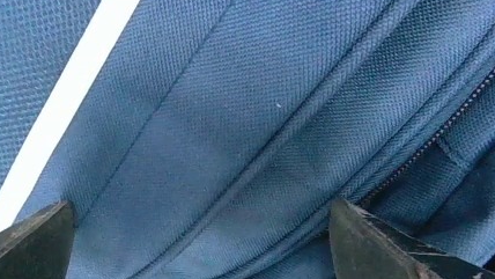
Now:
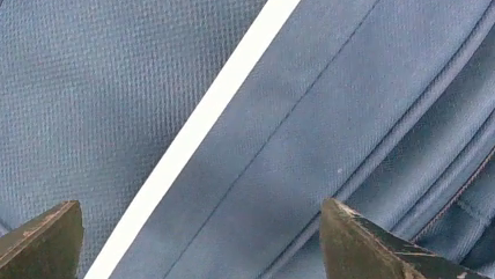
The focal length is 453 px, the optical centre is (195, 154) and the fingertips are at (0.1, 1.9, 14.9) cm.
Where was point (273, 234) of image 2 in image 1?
[207, 174]
